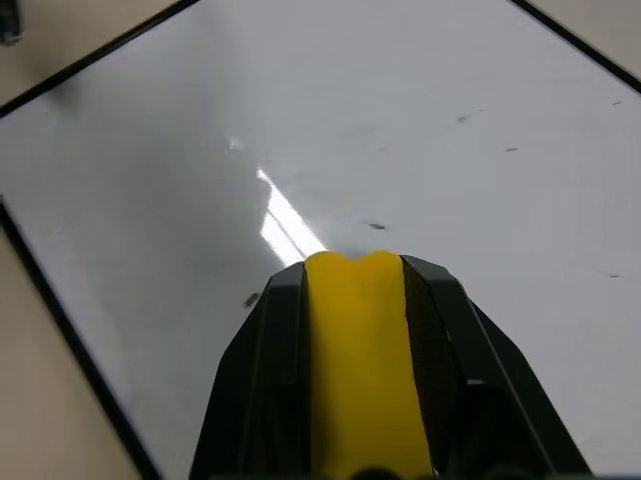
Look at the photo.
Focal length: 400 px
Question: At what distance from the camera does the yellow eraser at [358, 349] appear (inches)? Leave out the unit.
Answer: 3.4

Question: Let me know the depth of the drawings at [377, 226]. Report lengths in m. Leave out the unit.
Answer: 0.125

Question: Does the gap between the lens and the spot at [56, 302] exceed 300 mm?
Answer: No.

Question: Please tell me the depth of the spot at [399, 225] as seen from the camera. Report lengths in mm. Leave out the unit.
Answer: 125

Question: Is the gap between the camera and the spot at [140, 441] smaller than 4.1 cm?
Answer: No.

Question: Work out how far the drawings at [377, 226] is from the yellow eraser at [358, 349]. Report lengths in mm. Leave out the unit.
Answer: 50

